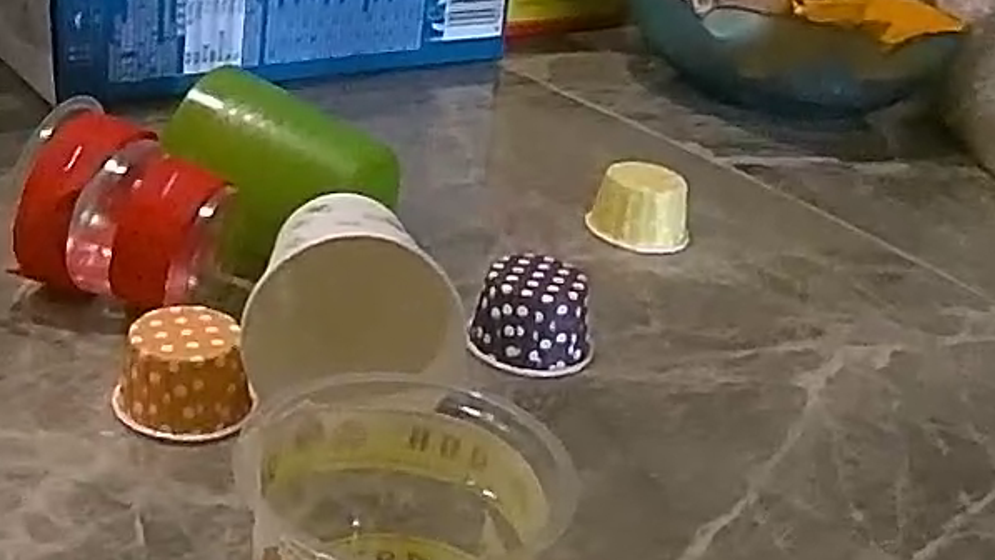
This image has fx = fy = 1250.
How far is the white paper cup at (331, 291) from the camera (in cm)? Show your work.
Actual span ≈ 6.2 cm
Edge pixels: (246, 308), (442, 271)
Span in pixels = √((442 - 246)² + (308 - 271)²) = 199 px
Distance from the camera = focal length · actual span / span in pixels = 1250 · 6.2 / 199 = 38.9 cm
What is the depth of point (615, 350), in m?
0.471
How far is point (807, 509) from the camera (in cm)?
39.0
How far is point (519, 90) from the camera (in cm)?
74.2
